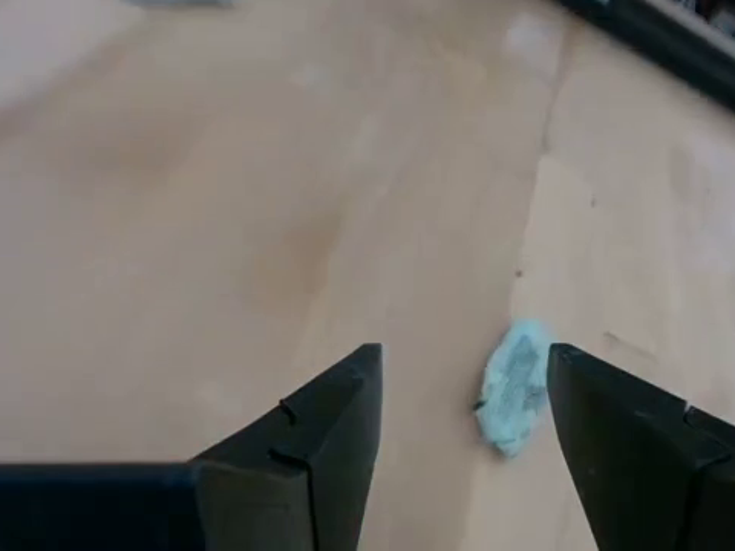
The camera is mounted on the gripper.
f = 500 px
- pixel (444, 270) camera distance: 20.1 cm
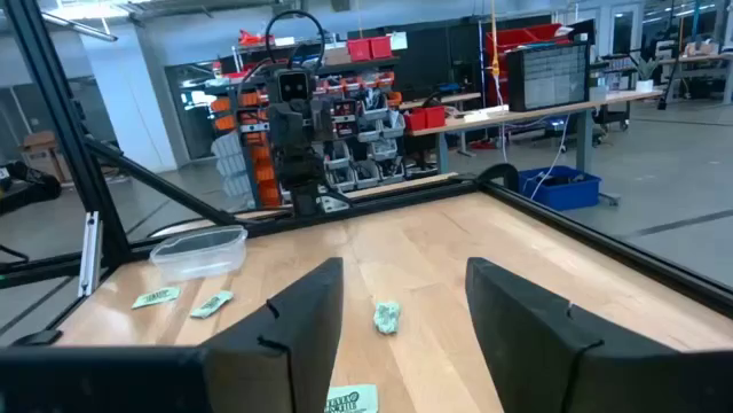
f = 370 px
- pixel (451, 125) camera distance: 224.5 cm
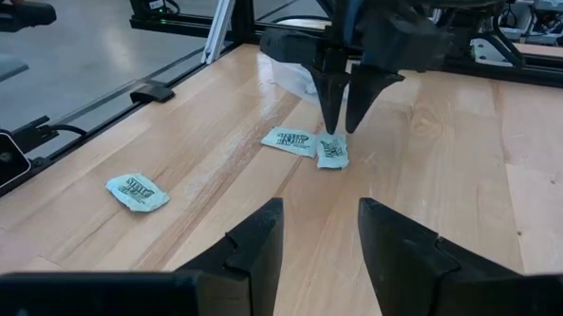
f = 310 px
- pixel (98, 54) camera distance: 280.0 cm
